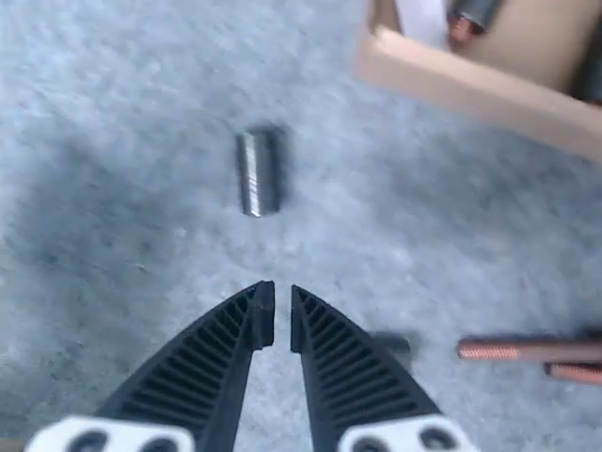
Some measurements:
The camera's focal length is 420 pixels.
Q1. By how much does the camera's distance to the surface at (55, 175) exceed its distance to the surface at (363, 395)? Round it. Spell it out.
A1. eleven centimetres

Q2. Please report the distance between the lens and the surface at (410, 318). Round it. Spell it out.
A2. twenty-one centimetres

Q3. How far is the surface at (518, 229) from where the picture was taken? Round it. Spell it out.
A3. twenty centimetres

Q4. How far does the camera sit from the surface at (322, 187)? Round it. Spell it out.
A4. nineteen centimetres

